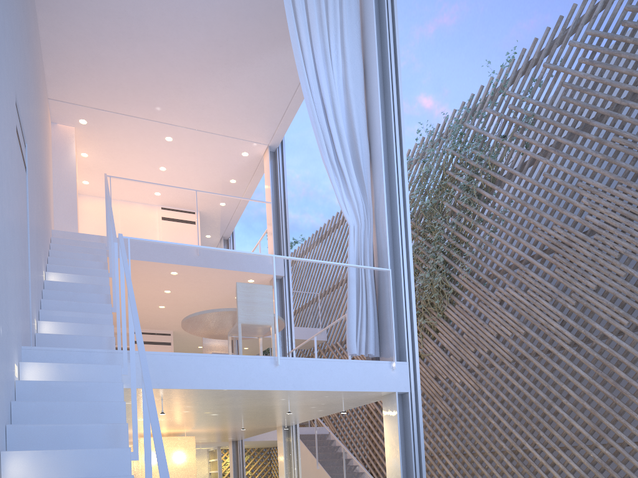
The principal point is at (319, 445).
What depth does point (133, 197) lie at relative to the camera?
5.29 metres

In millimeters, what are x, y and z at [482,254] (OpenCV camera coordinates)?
(1462, -1701, 4583)

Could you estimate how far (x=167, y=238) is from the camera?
5.47 m

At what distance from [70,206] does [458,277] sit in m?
3.39

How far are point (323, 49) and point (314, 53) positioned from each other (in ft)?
0.27

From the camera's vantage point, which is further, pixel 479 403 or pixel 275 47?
pixel 479 403

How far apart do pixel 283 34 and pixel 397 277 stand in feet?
6.58

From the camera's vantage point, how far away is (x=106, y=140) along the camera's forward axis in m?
4.37

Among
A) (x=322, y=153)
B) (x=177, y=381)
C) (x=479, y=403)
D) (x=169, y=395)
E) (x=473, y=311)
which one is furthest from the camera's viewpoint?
(x=479, y=403)

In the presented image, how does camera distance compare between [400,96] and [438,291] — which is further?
[438,291]

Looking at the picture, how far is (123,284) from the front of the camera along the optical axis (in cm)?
213

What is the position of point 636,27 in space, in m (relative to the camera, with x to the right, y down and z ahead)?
(2.07, -2.72, 3.34)

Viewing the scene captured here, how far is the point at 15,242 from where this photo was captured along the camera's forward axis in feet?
6.52

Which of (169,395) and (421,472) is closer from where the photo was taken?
(169,395)

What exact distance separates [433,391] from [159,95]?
338cm

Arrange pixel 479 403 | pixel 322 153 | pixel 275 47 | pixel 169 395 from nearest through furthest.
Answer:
1. pixel 169 395
2. pixel 322 153
3. pixel 275 47
4. pixel 479 403

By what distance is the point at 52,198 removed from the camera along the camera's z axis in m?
4.01

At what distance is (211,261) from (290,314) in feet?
2.61

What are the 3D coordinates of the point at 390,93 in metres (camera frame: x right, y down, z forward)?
(0.40, -1.95, 2.85)

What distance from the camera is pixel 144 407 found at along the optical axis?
4.21 ft

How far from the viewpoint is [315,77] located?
2792mm

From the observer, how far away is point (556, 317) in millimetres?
3888

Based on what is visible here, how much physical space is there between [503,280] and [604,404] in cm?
139
